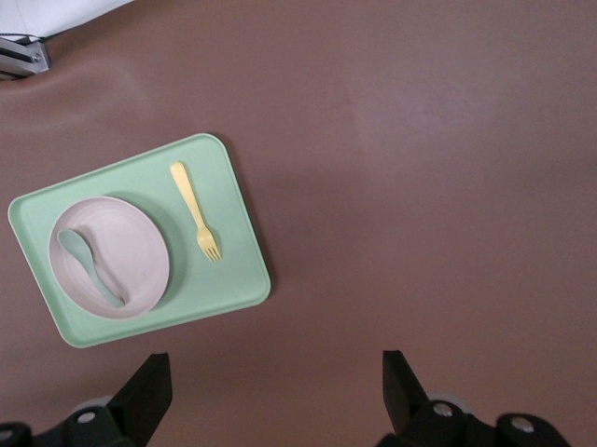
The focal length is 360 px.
Could you tell me how far apart the spoon near 71,241 and the off-white plate near 127,244 really are? Answer in inches. Tell me briefly.
Just about 3.3 inches.
Before I pick it up, is the off-white plate wider than 4 inches? Reply YES or NO.
YES
How far away from the viewer does the spoon sit? Answer in inches. Tell me briefly.
Roughly 21.6 inches.
